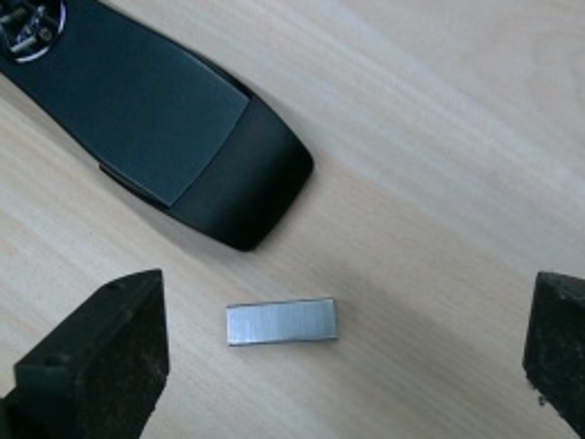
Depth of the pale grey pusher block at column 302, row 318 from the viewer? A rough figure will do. Roughly 0.15 m.
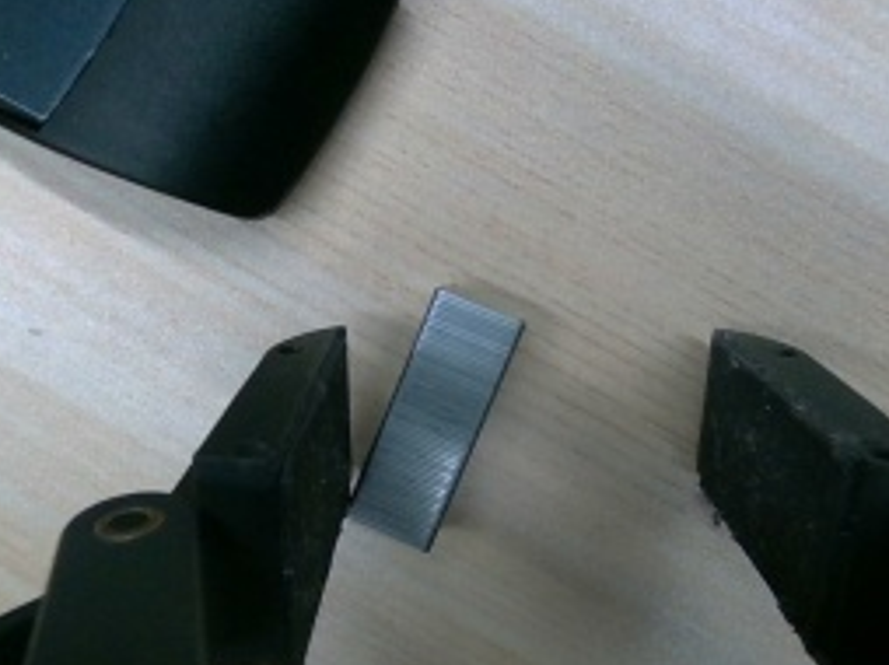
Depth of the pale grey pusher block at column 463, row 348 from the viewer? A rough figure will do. Roughly 0.10 m.
